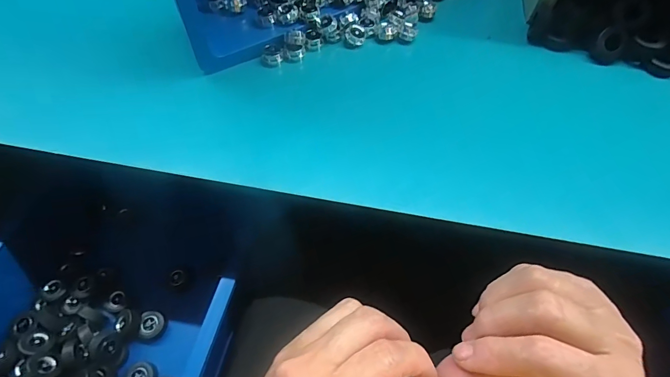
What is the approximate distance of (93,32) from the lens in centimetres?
117.2

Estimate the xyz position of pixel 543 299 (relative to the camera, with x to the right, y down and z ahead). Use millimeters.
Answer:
(98, 52, 175)

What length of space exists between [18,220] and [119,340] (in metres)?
1.040

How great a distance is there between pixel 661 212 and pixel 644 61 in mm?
360

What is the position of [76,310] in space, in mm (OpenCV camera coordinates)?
(-348, 163, 499)

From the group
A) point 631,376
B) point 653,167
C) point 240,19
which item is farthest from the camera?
point 653,167

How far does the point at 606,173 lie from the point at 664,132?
0.379 feet

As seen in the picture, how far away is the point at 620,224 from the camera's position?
71.8 cm

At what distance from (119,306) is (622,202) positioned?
0.854m

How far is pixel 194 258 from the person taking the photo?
1.800 ft

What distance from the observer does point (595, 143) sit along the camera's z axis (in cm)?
63.4

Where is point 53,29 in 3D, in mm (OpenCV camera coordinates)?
(-844, -476, 1112)

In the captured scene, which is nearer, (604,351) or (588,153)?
(604,351)

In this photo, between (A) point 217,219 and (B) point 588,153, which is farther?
(B) point 588,153

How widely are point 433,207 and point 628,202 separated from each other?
0.347m

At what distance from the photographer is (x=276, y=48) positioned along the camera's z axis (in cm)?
43.5

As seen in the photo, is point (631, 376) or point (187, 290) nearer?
point (631, 376)

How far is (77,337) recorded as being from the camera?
457 mm

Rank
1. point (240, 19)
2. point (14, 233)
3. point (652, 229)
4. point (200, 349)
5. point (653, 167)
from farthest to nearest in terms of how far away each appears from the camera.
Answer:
point (14, 233) → point (652, 229) → point (653, 167) → point (240, 19) → point (200, 349)

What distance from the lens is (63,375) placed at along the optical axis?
0.440 meters

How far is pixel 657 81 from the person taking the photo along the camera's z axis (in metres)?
0.486

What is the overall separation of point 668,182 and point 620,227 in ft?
0.421

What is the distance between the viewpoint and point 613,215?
70.9 cm
